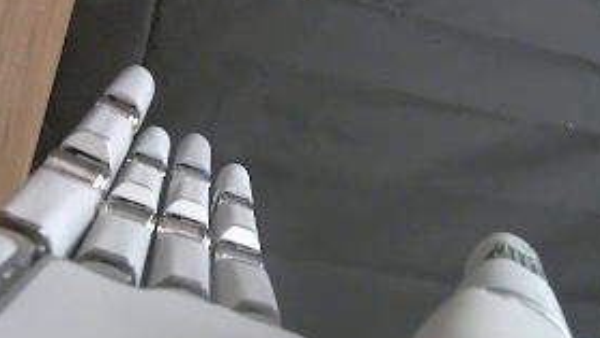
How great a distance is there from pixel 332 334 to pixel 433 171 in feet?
0.723

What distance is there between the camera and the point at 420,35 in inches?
23.64

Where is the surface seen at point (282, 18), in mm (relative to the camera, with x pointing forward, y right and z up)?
(557, -23, 160)

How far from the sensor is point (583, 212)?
660 millimetres

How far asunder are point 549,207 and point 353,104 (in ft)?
0.931

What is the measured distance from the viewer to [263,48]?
0.552m

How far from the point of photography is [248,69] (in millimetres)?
547

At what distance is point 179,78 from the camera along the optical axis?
527 millimetres

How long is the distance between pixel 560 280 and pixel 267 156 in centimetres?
40.7

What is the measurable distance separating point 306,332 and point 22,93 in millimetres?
389

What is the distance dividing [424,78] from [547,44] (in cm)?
16.8

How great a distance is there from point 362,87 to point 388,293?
0.232 meters

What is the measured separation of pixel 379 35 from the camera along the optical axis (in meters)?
0.587

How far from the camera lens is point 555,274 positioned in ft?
2.137

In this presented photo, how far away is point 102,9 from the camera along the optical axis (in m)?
0.505

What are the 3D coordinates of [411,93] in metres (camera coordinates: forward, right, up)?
(0.598, 0.130, 0.083)

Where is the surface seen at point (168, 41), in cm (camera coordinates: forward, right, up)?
(52.4, -14.9, 13.1)

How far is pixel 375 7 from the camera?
585 mm
